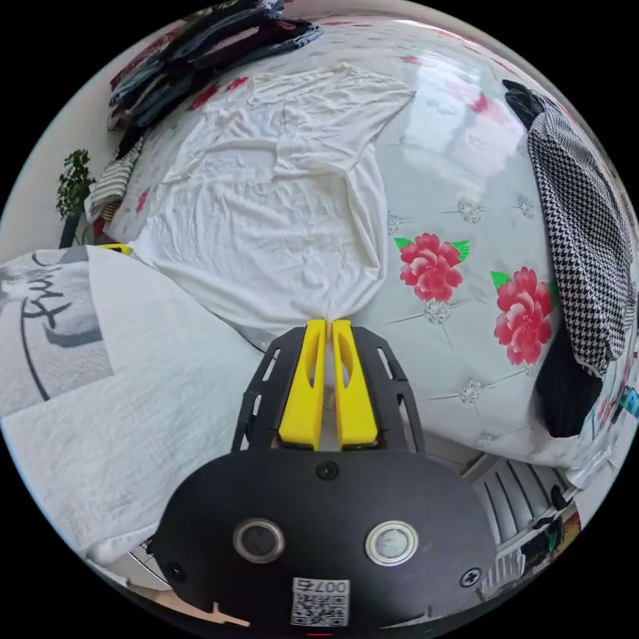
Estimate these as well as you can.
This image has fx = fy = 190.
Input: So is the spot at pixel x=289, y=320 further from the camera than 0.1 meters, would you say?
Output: yes
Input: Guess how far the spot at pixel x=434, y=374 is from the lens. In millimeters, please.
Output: 173
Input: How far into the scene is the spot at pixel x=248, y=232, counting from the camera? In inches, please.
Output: 8.0
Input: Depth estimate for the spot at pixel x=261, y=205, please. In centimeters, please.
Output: 19.6
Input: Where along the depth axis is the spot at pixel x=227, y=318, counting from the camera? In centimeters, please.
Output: 22.6
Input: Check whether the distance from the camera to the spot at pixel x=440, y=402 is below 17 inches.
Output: yes
